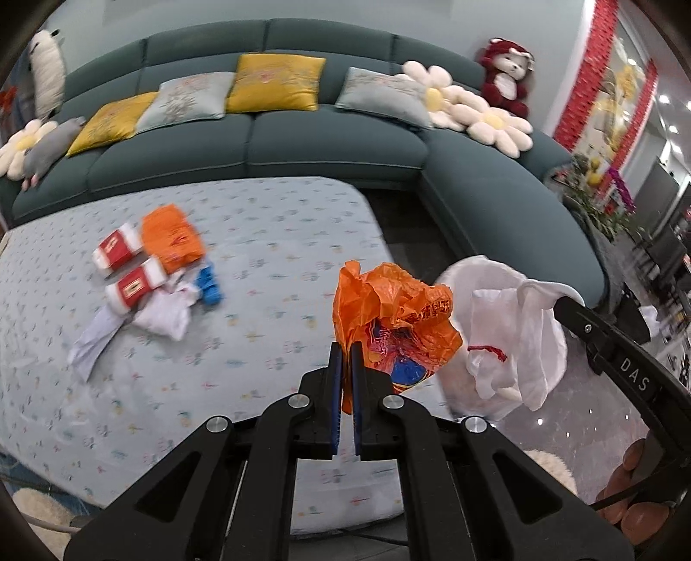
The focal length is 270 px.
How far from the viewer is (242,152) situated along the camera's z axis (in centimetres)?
79.8

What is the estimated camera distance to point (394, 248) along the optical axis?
111.2 cm

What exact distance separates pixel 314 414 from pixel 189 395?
24.1 centimetres

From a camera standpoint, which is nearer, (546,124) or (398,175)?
(398,175)

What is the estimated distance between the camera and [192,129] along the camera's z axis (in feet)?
2.516

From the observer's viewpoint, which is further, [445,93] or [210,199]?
[445,93]

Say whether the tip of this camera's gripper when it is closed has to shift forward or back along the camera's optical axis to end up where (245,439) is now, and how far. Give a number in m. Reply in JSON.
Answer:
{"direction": "back", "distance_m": 0.065}

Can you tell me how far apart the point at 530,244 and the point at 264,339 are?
719 mm

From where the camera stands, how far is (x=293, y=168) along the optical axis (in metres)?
0.872

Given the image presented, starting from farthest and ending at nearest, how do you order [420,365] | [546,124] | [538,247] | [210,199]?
1. [546,124]
2. [538,247]
3. [210,199]
4. [420,365]

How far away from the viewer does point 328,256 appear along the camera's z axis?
15.69 inches

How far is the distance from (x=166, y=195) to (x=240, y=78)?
88.8 centimetres

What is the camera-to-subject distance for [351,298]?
5.38 inches

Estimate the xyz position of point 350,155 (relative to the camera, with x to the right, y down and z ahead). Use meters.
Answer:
(0.012, -0.455, 0.898)

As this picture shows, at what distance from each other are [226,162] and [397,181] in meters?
0.673

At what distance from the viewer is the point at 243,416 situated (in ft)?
0.768

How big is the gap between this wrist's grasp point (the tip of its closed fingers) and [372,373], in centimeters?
3.5

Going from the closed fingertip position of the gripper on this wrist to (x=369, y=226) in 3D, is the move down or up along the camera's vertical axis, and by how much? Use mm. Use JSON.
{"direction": "up", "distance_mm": 129}

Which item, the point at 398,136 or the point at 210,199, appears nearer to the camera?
the point at 210,199

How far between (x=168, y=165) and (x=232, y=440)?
0.991 meters

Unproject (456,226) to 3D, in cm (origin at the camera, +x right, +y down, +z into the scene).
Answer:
(35.8, -17.4, 80.4)

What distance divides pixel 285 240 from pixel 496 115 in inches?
62.13

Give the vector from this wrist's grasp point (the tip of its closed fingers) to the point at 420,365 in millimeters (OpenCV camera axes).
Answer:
(42, 13, 10)

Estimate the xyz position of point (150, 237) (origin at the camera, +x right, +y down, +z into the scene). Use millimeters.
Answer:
(-308, -66, 330)

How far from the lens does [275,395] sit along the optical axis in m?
0.256

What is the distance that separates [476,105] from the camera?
116.1 centimetres

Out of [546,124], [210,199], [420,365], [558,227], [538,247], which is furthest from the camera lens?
[546,124]
